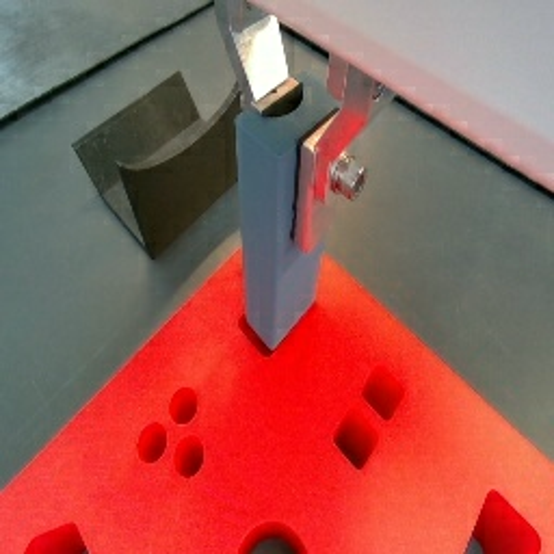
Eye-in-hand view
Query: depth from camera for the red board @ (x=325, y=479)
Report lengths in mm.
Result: roughly 161 millimetres
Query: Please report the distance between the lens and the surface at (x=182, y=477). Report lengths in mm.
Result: roughly 161 millimetres
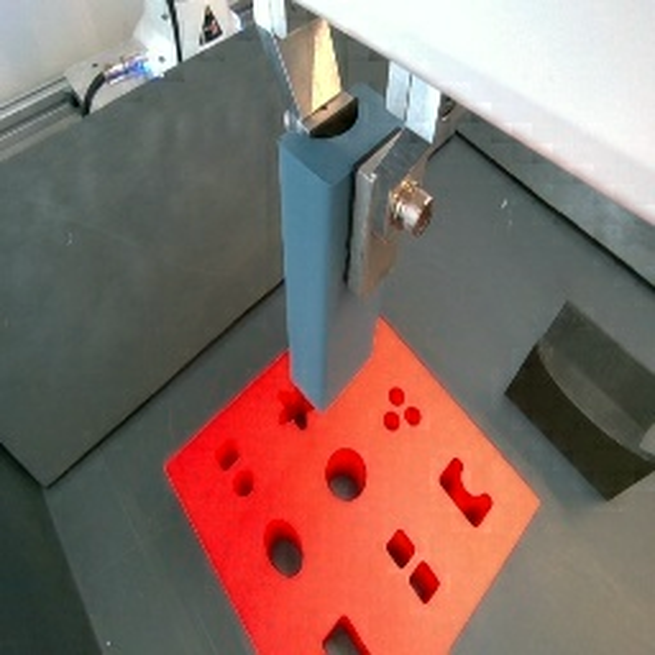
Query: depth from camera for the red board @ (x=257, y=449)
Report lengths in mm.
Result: roughly 352 millimetres
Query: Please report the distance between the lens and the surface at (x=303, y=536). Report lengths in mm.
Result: roughly 321 millimetres
